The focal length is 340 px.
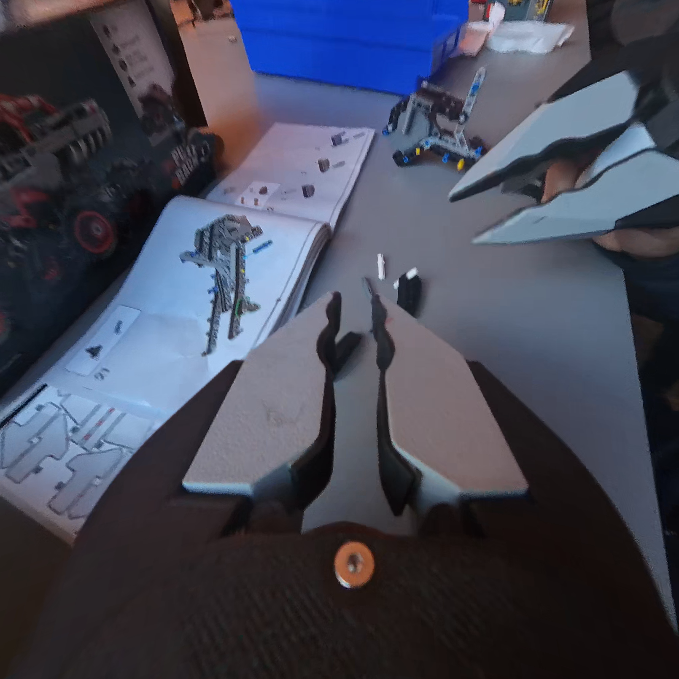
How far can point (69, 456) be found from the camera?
0.642 feet

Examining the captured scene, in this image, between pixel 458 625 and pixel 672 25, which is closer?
pixel 458 625

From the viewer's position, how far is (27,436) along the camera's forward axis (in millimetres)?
204

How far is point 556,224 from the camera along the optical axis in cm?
15.6

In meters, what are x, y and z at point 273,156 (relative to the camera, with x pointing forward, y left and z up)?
(0.371, 0.071, 0.202)

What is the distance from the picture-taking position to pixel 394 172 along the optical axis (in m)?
0.343

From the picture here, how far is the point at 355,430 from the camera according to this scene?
19.4 centimetres

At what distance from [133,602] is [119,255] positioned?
0.280 metres

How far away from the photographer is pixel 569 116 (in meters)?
0.157

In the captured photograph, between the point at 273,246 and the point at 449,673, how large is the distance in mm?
243

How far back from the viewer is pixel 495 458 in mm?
68

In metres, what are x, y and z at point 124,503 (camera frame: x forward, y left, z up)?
(0.065, 0.038, -0.029)

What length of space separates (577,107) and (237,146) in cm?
34.3

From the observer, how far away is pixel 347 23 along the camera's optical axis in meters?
0.409

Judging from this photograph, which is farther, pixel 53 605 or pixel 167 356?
pixel 167 356

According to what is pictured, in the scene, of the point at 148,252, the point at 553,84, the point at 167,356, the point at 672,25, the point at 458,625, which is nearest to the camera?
the point at 458,625

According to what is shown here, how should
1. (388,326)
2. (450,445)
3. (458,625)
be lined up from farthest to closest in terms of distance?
(388,326)
(450,445)
(458,625)

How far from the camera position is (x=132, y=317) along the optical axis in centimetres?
24.5

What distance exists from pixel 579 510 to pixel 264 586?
5.4 centimetres

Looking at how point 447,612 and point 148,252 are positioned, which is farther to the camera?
point 148,252

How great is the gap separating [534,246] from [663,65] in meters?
0.131

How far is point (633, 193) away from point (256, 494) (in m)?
0.201

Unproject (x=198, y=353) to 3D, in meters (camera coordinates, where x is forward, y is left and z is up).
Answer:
(0.224, 0.090, -0.008)
